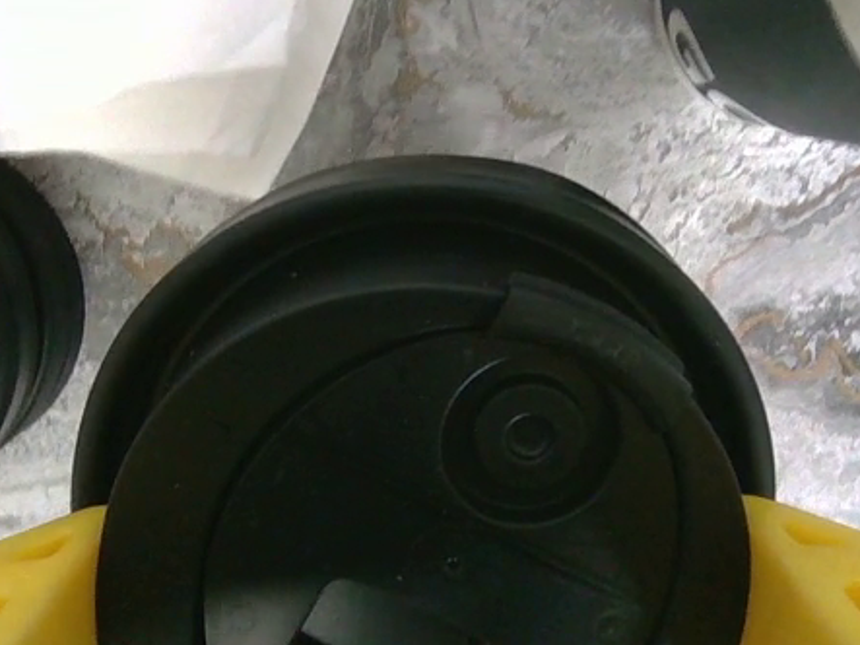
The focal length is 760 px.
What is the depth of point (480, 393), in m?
0.077
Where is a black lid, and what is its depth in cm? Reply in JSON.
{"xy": [424, 488], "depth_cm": 7.9}
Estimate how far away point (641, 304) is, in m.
0.090
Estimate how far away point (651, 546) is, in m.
0.080
